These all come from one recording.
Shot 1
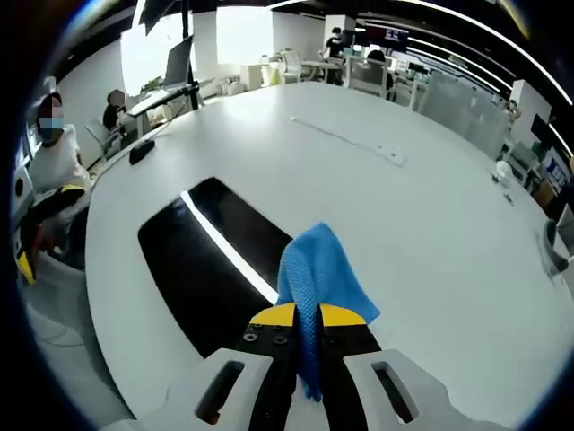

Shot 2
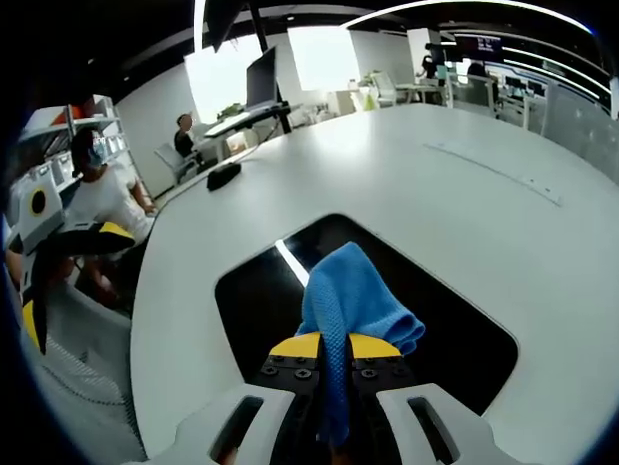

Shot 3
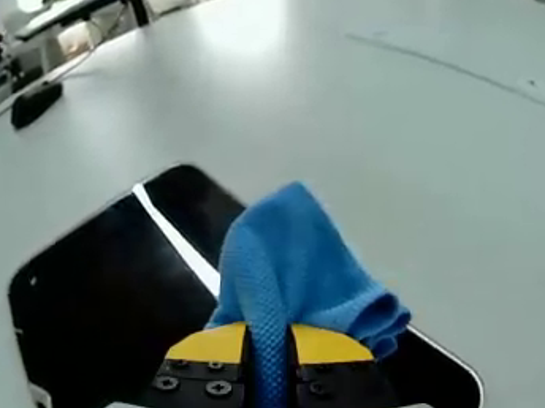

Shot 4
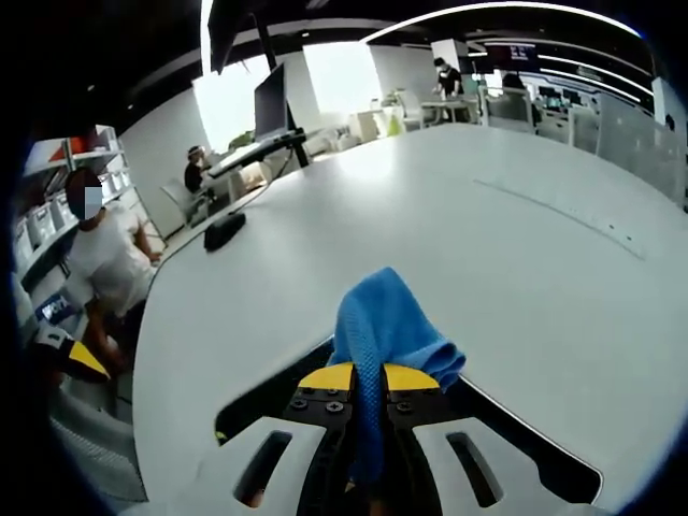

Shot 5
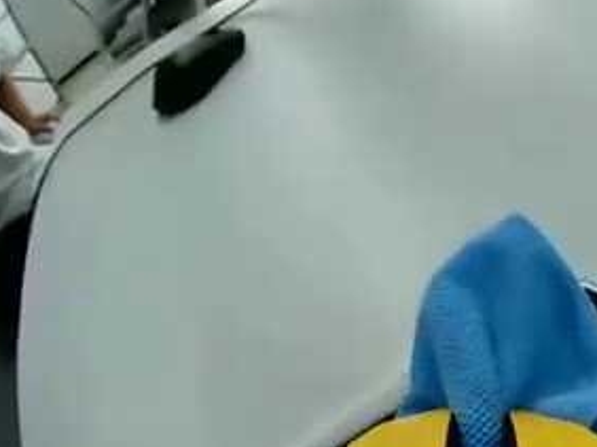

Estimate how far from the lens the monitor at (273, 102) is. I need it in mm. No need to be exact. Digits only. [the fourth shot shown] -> 535
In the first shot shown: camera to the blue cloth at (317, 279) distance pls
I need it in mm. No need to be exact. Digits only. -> 121
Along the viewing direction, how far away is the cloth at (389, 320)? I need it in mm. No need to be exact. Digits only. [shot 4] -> 123
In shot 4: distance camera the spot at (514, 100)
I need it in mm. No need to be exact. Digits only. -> 1117
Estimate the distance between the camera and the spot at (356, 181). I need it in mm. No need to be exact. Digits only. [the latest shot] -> 210
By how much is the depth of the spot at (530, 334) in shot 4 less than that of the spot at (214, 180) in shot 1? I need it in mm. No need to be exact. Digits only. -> 156
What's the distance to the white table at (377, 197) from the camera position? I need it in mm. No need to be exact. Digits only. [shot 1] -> 264
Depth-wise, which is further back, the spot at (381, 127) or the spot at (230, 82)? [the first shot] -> spot at (230, 82)
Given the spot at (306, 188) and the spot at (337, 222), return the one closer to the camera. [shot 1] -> spot at (337, 222)
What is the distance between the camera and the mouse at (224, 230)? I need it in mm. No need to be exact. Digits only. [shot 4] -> 337
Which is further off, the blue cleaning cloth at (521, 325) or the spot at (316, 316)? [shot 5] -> spot at (316, 316)
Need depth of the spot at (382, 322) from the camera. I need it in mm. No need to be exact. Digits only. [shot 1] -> 153
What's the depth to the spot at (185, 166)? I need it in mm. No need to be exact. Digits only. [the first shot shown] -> 310
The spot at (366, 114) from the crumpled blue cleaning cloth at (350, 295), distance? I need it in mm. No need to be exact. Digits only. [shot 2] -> 775
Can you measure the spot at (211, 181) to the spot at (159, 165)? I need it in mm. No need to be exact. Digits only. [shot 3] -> 55
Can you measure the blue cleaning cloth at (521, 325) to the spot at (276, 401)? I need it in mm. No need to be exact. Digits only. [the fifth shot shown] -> 96
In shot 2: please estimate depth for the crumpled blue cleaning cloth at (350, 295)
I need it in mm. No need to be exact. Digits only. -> 118
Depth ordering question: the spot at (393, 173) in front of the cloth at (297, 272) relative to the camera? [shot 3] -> nope
